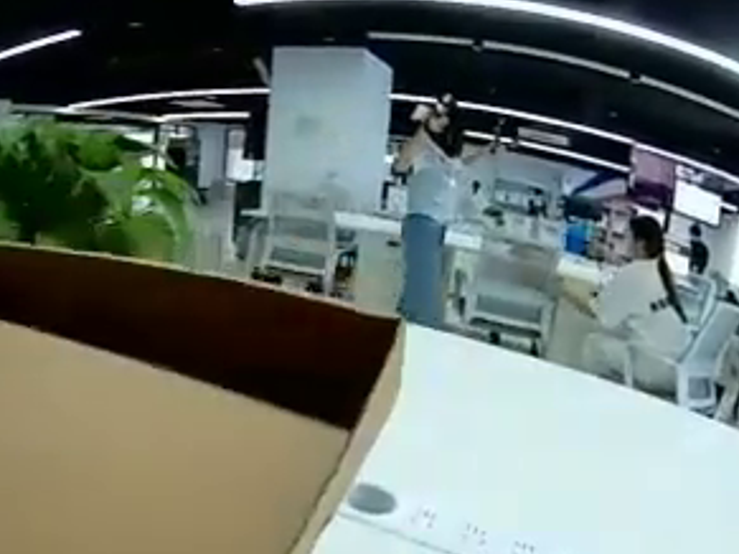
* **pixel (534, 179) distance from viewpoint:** 6.29 m
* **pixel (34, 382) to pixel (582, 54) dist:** 5.68 m
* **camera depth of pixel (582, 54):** 4.81 m
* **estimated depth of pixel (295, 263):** 3.44 m
